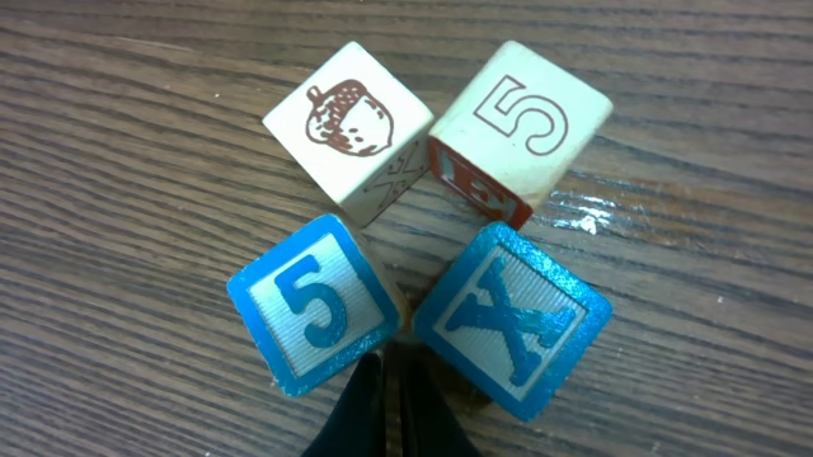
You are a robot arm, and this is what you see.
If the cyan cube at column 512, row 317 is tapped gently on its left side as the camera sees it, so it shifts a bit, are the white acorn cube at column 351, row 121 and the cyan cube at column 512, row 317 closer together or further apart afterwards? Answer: further apart
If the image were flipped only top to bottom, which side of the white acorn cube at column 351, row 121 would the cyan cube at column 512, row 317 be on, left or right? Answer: right
